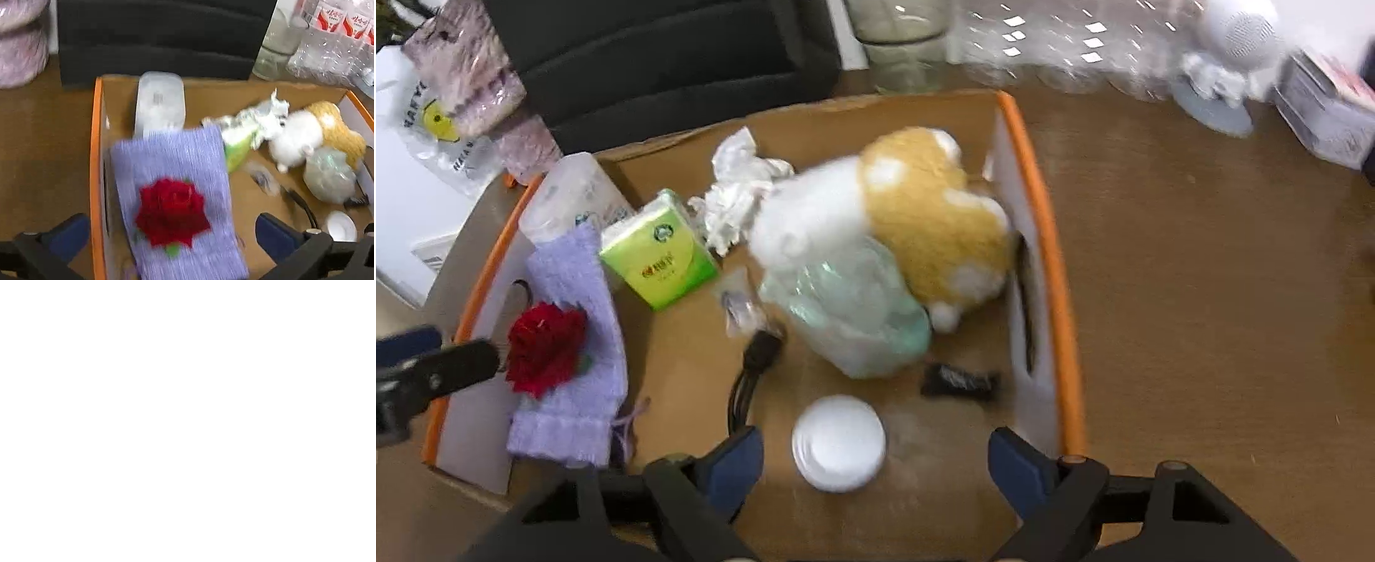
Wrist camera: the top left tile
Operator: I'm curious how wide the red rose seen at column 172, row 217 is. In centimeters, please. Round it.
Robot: Roughly 5 centimeters
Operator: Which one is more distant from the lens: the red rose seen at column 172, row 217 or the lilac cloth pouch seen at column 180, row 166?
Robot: The lilac cloth pouch
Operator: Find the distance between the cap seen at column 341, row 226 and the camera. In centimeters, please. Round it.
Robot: Roughly 25 centimeters
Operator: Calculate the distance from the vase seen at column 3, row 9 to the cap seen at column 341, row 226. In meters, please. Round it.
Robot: Roughly 0.44 meters
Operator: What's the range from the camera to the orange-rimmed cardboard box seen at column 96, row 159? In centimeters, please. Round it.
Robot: Roughly 20 centimeters
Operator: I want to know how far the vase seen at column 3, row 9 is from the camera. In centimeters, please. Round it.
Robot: Roughly 24 centimeters
